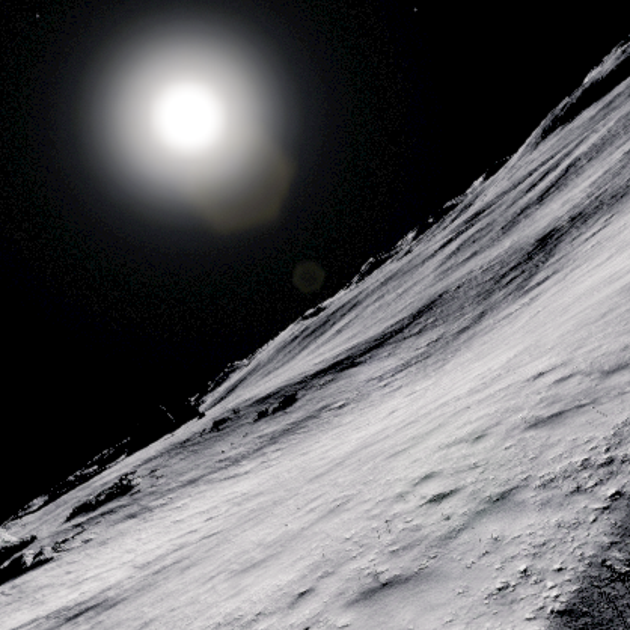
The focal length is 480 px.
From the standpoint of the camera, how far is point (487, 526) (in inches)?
218

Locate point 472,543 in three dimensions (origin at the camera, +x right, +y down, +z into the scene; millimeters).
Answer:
(1800, 2603, 5370)

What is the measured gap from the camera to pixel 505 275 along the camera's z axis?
41.7 meters

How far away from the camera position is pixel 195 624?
7.43 m

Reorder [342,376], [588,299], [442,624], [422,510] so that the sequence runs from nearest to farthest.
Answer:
[442,624]
[422,510]
[588,299]
[342,376]

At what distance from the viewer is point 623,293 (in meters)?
14.0

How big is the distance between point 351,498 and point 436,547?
154 inches

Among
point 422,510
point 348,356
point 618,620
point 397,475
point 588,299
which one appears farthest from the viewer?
point 348,356

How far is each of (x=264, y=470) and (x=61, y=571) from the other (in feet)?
32.8

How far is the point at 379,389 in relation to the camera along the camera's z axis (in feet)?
109

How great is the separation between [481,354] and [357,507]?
16.0 metres

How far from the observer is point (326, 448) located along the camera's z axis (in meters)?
21.1

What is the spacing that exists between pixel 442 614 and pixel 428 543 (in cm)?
145

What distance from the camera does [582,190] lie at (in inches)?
1983

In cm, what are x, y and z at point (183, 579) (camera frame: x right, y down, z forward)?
(-292, 593, 1089)

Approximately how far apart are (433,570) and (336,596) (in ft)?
4.29

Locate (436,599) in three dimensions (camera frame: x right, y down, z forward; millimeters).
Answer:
(1218, 2839, 4721)

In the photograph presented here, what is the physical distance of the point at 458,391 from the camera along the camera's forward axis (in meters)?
15.4

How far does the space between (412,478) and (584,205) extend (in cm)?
4340

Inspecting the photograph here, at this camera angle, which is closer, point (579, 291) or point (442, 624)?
point (442, 624)

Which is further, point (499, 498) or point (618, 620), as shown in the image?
point (499, 498)

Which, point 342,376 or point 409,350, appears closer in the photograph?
point 409,350

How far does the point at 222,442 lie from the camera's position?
4065 centimetres
